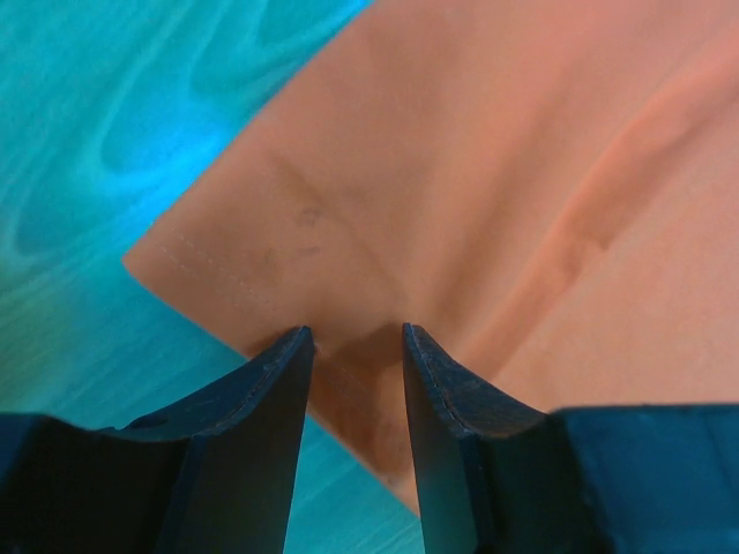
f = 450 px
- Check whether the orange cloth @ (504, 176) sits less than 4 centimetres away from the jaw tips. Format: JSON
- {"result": false}
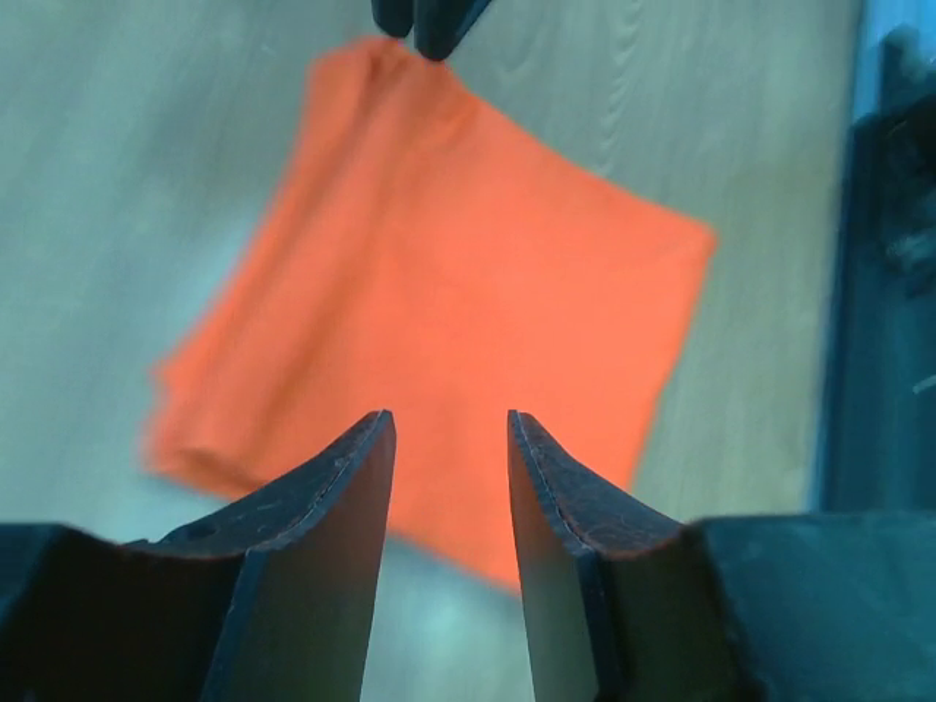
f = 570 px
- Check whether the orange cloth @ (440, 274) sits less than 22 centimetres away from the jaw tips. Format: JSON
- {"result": true}
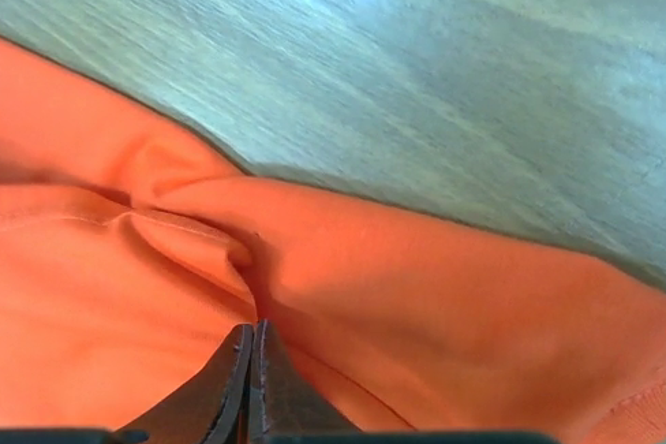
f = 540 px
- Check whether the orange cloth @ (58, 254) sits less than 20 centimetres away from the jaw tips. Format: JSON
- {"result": true}
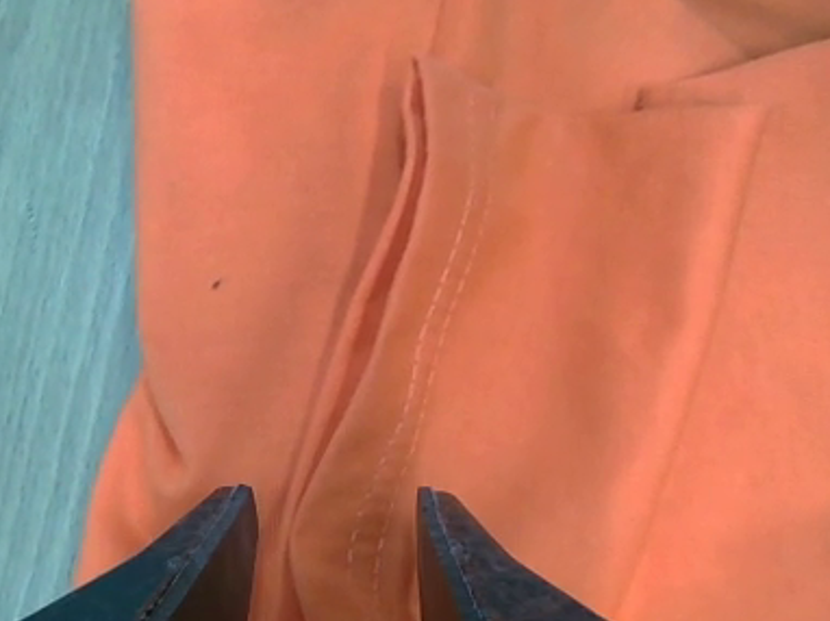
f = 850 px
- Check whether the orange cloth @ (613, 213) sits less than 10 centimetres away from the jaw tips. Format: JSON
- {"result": true}
